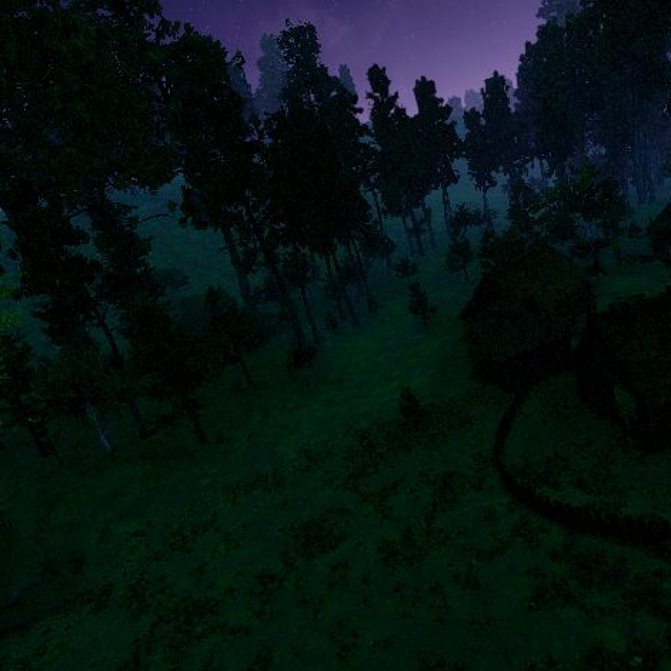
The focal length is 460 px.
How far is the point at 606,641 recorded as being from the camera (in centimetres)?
1430

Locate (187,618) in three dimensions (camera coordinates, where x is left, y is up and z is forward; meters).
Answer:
(7.39, -14.39, 23.74)

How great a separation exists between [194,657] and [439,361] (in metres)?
32.1

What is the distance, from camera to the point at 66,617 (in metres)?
27.3

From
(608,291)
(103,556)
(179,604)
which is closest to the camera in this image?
(179,604)

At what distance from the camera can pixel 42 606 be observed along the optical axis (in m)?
28.8

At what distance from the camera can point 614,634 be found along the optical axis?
1437 cm

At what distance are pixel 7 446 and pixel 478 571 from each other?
189ft

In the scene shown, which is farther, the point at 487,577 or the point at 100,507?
the point at 100,507

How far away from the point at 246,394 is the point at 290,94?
55785 millimetres

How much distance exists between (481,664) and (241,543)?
16882 mm

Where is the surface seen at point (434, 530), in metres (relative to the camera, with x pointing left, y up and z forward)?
(-5.37, -10.41, 23.98)

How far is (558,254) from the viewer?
49.7 metres

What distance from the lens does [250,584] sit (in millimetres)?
25110

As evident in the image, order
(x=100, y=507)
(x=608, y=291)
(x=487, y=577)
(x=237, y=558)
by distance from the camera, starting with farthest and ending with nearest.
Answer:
(x=608, y=291) → (x=100, y=507) → (x=237, y=558) → (x=487, y=577)

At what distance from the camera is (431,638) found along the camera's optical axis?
59.5 feet

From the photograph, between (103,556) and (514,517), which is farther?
(103,556)

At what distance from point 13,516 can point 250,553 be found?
856 inches

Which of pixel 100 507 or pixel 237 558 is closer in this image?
pixel 237 558

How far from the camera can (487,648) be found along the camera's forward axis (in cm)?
1659

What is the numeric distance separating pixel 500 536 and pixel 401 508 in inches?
282

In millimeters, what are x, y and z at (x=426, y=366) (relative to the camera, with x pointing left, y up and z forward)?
(-9326, -3136, 45665)

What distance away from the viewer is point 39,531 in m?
35.0
